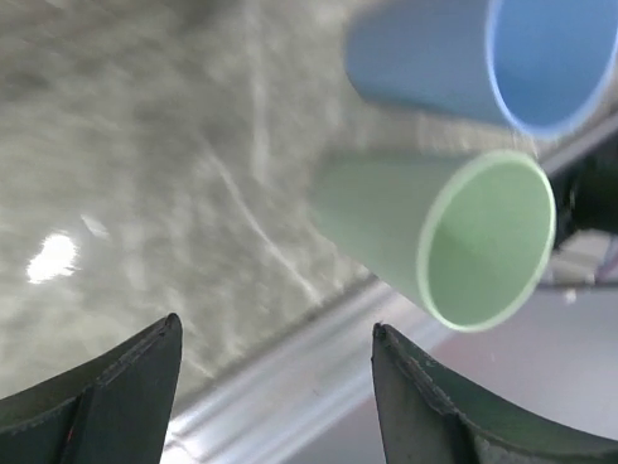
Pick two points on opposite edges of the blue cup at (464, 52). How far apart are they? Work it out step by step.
Actual size: about 14.4 cm
Endpoints: (346, 52), (616, 52)
Apparent size = 616 - 346 = 270 px
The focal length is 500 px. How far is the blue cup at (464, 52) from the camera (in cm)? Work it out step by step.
Depth = focal length * actual size / apparent size = 500 * 14.4 / 270 = 26.7 cm
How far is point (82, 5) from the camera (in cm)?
23.7
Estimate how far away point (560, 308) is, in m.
0.499
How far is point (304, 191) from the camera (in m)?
0.325
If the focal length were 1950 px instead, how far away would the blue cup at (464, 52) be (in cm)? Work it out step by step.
Depth = focal length * actual size / apparent size = 1950 * 14.4 / 270 = 104.0 cm
